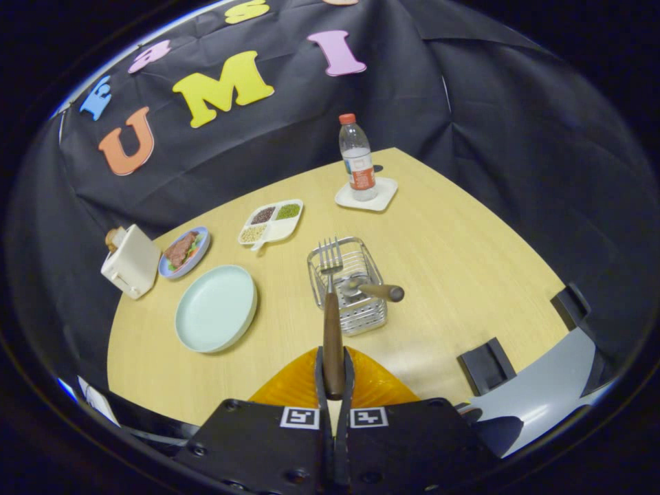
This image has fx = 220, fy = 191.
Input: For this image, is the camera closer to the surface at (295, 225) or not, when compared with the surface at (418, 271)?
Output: no
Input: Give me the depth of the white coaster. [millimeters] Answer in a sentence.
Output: Its depth is about 474 millimetres.
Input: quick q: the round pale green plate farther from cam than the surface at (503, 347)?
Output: yes
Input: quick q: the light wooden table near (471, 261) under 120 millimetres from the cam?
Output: no
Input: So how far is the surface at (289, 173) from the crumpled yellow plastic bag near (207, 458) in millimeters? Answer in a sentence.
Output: I can't see the crumpled yellow plastic bag here.
